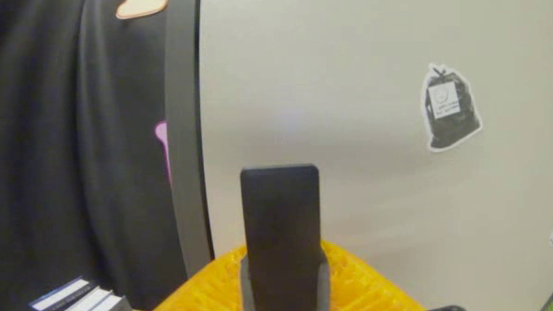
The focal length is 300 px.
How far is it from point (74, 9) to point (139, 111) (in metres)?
0.40

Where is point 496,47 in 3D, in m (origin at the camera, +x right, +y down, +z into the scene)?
(0.119, -0.063, 0.123)

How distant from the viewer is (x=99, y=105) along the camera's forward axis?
62.5 cm

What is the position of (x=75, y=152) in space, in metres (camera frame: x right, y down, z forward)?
(-0.504, 0.007, 0.650)

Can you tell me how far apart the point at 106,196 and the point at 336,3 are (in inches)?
28.35

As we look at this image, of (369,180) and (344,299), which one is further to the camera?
(369,180)

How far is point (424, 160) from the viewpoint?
0.13 metres

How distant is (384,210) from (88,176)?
73.0 cm

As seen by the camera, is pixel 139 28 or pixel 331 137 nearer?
pixel 331 137

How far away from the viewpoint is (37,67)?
0.52 metres

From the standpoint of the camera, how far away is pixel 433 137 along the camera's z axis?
0.13m

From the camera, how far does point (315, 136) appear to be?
0.13 m

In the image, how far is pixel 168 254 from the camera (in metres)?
0.67

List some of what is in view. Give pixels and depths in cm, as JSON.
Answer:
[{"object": "door handle", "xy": [281, 257], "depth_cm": 10.2}]

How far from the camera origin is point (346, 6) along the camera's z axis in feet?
0.40

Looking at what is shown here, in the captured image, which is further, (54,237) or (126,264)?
(126,264)

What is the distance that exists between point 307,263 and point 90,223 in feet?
2.54

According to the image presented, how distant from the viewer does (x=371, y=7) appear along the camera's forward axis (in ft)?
0.40
